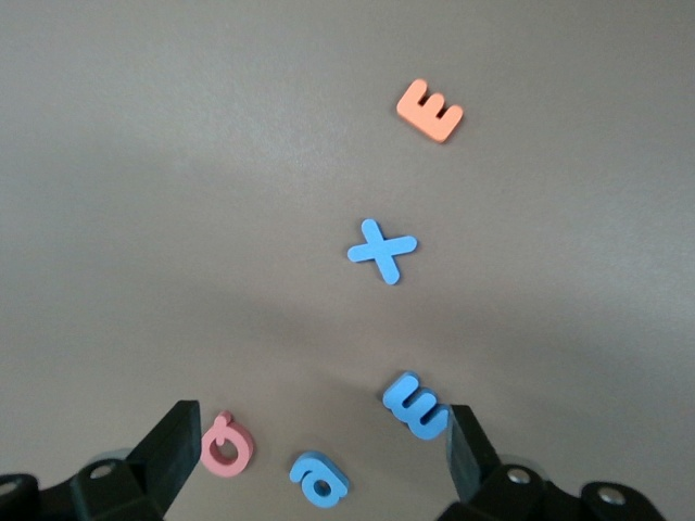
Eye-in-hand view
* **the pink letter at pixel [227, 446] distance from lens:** 10 inches
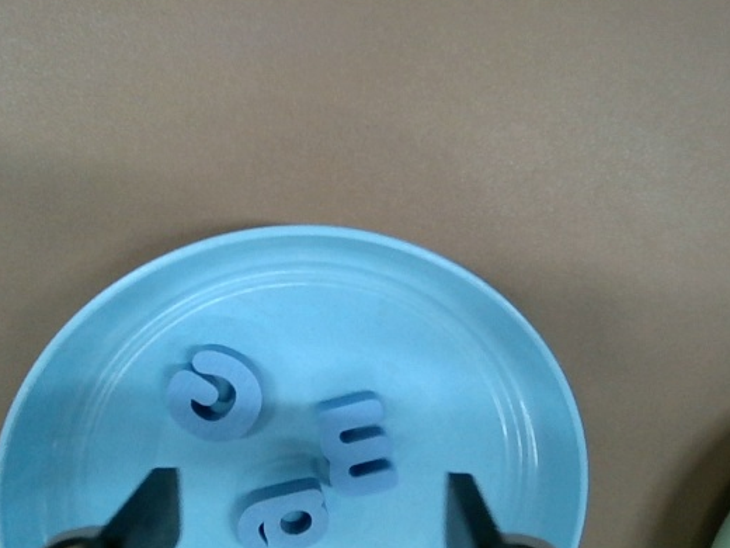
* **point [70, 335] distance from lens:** 6 inches
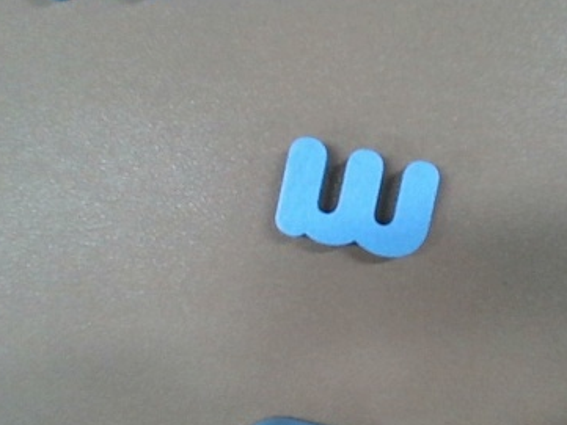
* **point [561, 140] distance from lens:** 6 inches
